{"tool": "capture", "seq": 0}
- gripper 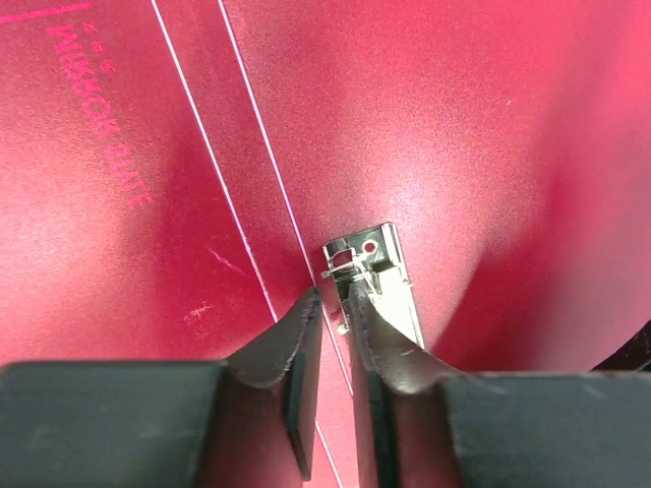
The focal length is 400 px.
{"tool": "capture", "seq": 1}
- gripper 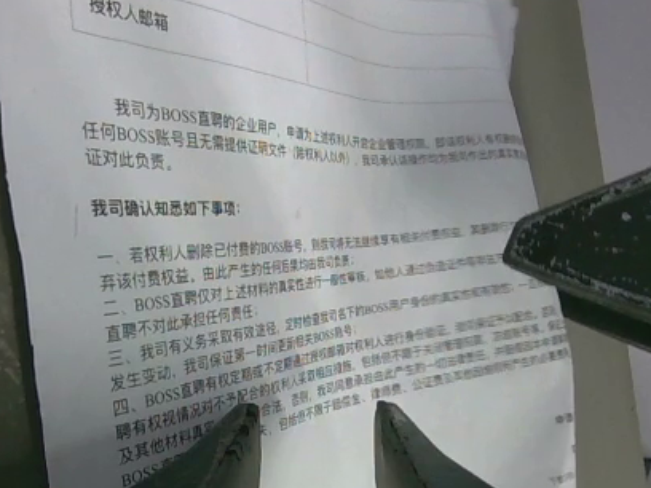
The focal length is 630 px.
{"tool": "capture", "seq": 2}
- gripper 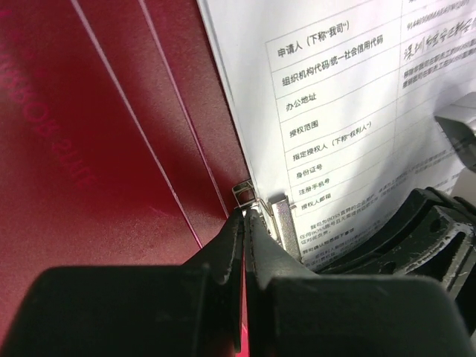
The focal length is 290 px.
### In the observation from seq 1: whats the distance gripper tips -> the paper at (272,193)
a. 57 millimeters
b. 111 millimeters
a

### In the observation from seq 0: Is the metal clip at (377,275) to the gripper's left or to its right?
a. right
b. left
a

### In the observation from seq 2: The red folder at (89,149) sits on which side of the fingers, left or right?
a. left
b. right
a

